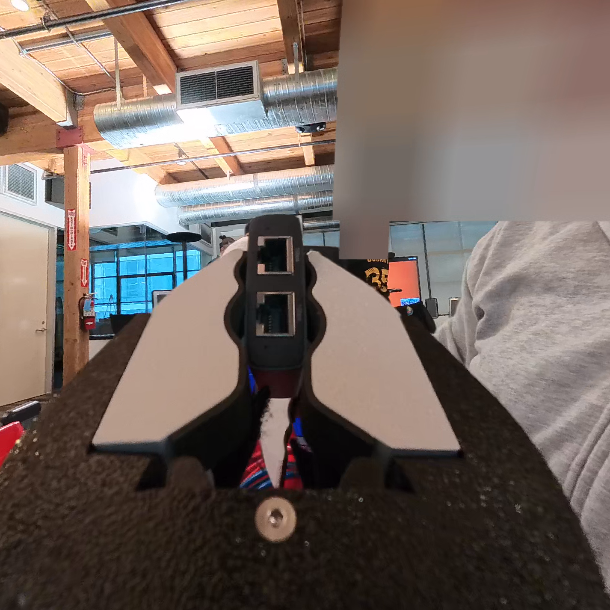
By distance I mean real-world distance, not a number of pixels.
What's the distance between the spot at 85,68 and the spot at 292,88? 7.2 feet
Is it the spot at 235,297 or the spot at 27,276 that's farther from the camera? The spot at 27,276
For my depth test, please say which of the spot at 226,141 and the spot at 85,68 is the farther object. The spot at 226,141
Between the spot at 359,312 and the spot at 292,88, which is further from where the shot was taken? The spot at 292,88
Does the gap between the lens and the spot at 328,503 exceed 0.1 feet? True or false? True
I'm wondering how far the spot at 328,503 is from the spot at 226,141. 17.2 feet
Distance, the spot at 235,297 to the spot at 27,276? 18.2 feet
